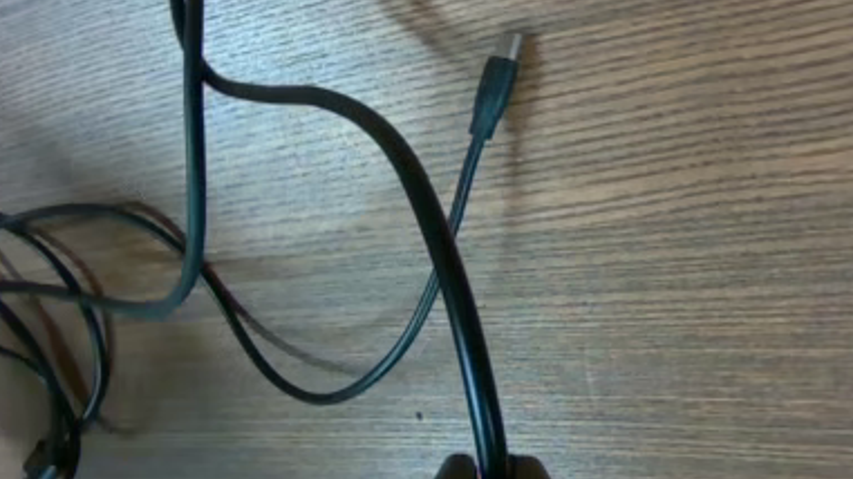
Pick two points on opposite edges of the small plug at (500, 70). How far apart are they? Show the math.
True size ≈ 2.8 cm
Edges: (482, 137), (511, 33)
Apparent size = √((511 − 482)² + (137 − 33)²) = 108 px
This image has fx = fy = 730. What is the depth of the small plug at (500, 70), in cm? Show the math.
Distance = focal length × true size ÷ apparent size = 730 × 2.8 ÷ 108 = 18.9 cm
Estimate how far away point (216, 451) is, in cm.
26.6
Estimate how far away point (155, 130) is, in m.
0.238
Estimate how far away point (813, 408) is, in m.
0.190
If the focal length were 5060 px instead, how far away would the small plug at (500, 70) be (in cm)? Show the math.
Distance = focal length × true size ÷ apparent size = 5060 × 2.8 ÷ 108 = 131.2 cm
